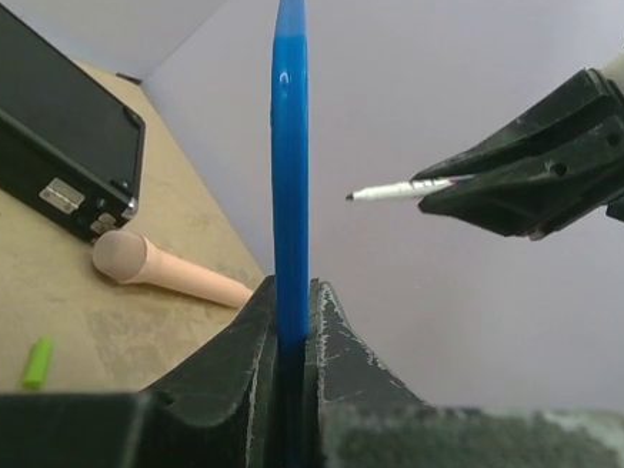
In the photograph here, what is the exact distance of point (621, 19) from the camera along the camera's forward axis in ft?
2.403

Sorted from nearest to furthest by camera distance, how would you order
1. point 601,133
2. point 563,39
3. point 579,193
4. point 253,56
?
1. point 601,133
2. point 579,193
3. point 563,39
4. point 253,56

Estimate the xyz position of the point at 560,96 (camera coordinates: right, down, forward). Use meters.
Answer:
(0.147, -0.081, 0.318)

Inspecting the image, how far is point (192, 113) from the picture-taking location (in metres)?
0.947

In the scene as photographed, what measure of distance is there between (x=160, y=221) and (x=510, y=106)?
50.7cm

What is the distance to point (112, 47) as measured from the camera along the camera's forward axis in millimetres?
864

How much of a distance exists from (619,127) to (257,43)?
2.377 ft

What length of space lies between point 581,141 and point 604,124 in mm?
15

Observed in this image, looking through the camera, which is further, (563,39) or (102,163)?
(563,39)

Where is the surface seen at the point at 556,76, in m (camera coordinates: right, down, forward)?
(0.344, -0.222, 0.758)

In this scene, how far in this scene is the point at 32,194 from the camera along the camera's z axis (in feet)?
1.642

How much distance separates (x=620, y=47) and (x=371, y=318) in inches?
20.42

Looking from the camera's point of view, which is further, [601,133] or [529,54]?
[529,54]

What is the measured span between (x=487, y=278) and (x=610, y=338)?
175 mm

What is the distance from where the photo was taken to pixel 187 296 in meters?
0.634

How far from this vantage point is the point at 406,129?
2.723ft

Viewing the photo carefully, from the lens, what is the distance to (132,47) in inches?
35.06

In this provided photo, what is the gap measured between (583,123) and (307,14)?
660mm

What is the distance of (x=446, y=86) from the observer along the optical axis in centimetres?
81.2

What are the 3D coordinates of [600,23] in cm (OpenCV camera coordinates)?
(40.2, -29.3, 74.1)

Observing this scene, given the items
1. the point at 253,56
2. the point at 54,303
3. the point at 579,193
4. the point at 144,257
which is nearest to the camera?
the point at 579,193

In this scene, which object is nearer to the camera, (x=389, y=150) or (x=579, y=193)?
(x=579, y=193)

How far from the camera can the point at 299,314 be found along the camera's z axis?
104 millimetres
